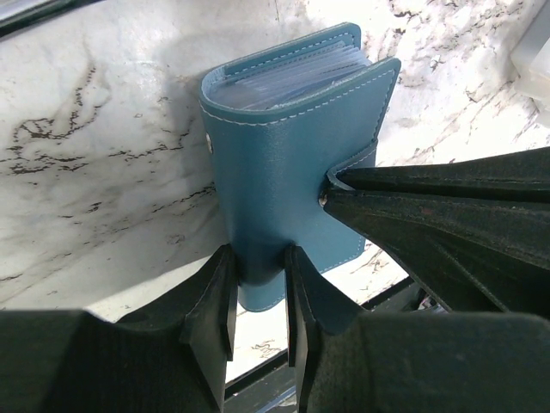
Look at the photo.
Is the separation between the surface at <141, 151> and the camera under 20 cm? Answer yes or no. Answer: Yes
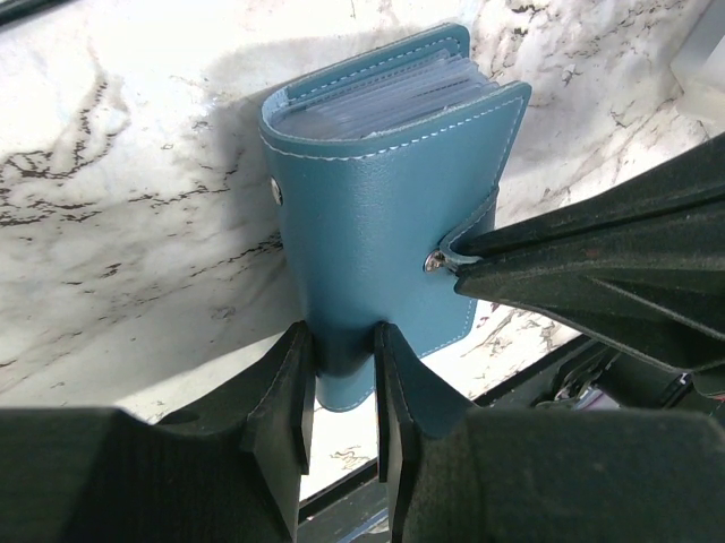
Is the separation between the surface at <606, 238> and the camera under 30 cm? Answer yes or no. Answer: Yes
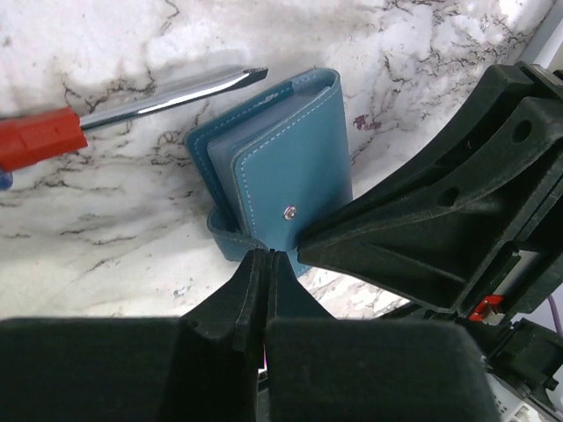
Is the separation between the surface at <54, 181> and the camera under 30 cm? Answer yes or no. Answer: Yes
